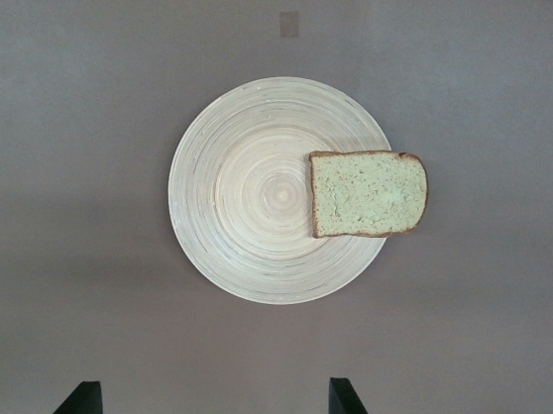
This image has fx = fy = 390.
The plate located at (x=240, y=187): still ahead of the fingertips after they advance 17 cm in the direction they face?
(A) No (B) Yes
(B)
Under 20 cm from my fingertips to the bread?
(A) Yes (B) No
(B)
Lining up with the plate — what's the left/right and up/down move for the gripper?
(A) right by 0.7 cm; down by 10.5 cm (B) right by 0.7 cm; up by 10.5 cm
(B)
